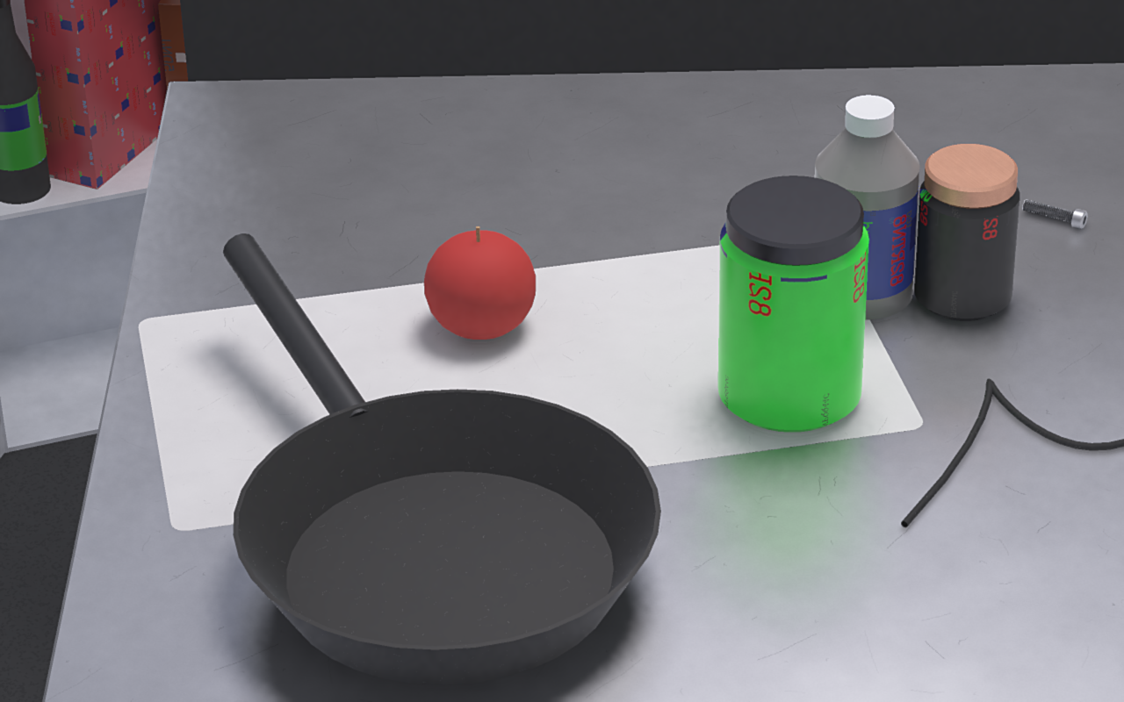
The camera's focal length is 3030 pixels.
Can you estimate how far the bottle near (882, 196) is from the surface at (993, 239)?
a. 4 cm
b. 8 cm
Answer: b.
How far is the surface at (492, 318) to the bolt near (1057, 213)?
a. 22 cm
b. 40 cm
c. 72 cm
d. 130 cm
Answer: b.
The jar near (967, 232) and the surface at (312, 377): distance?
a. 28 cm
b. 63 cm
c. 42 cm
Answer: c.
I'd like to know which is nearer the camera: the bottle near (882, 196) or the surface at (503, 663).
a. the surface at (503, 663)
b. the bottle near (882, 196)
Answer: a.
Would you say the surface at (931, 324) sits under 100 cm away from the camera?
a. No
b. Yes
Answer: a.
